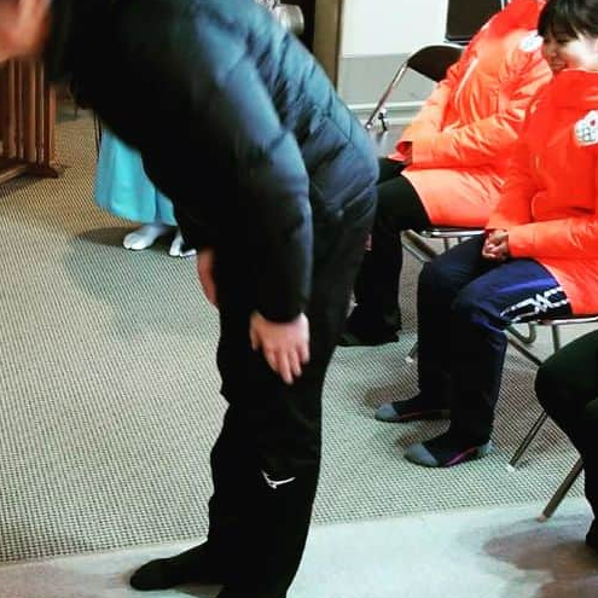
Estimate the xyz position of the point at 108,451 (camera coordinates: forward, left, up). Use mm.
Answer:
(3143, 453, -359)

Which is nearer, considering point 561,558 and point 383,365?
point 561,558

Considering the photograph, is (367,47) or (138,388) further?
(367,47)

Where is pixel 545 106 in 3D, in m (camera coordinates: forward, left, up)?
(3.10, -0.60, 0.47)

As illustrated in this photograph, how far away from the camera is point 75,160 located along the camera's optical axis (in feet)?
16.9

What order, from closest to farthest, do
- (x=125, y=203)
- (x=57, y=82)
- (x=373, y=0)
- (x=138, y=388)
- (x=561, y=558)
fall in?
(x=57, y=82), (x=561, y=558), (x=138, y=388), (x=125, y=203), (x=373, y=0)

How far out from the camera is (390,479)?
307cm

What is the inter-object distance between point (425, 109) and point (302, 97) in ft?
6.04

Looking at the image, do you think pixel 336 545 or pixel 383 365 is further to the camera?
pixel 383 365

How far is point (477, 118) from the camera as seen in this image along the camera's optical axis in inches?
146

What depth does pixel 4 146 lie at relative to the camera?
197 inches

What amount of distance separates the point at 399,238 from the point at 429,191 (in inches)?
7.0

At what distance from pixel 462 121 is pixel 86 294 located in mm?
1256

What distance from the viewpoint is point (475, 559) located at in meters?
2.78

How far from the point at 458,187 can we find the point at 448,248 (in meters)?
0.19

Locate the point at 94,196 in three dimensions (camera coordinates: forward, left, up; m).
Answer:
(4.52, 0.71, 0.36)

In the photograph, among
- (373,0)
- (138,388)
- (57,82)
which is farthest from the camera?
(373,0)

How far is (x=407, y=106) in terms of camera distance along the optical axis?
5.82 metres

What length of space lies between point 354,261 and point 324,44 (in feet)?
12.2

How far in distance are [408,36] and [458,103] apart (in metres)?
1.97

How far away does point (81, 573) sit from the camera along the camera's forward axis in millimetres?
2692

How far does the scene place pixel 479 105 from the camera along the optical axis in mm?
3717

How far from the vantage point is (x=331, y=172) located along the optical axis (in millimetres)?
2095
